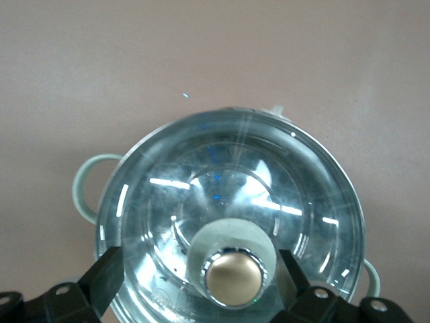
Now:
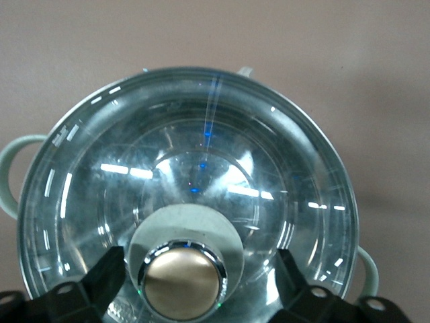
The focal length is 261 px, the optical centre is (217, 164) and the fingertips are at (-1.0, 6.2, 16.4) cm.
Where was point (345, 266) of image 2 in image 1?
[352, 275]
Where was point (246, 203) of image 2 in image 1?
[269, 215]
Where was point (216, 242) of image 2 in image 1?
[256, 248]
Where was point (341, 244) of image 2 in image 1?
[350, 256]
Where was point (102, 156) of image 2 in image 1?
[153, 172]
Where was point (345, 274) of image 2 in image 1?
[351, 283]
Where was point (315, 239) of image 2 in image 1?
[328, 250]
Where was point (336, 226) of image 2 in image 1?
[347, 240]
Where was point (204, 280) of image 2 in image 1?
[251, 277]
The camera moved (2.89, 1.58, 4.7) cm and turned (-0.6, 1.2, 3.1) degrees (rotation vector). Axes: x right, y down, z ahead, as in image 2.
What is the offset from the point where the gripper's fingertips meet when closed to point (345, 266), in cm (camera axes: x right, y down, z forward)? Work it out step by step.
Same point in image 1: (352, 275)
Lens distortion: small
With the camera's turn undone = (352, 275) rotated by (0.6, -1.2, -3.1) degrees = (350, 263)
Shift in x = 350 - 345 = 5 px, too small to triangulate
Depth by eye ≈ 18.0 cm
Right of the camera ≈ 9.0 cm
Down from the camera ≈ 7.1 cm
From the fingertips = (right, down, depth) - fingertips = (9.0, 7.1, 18.0) - (-1.0, 6.2, 16.4) = (10.0, 0.9, 1.6) cm
Would closing now pinch that exact spot? no
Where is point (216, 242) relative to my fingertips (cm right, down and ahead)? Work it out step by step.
Same point in image 1: (256, 248)
Lens distortion: small
With the camera's turn undone = (256, 248) rotated by (0.6, -1.2, -3.1) degrees = (255, 243)
Shift in x = 255 - 216 = 39 px
Pixels from centre = 255 - 217 = 38 px
Depth = (focal length × move right - pixels from centre × move ahead) / shift = (261 × 2.89 - 38 × 4.7) / 39 = (754.29 - 178.6) / 39 = 575.69 / 39 = 14.8 cm
Right of the camera = (x - centre x) × depth / focal length = (216 - 217) × 14.8 / 261 = -0.1 cm
Down from the camera = (y - centre y) × depth / focal length = (242 - 164) × 14.8 / 261 = 4.4 cm
From the fingertips = (right, down, depth) - fingertips = (-0.1, 4.4, 14.8) - (-1.0, 6.2, 16.4) = (0.9, -1.8, -1.6) cm
Would closing now pinch that exact spot? no
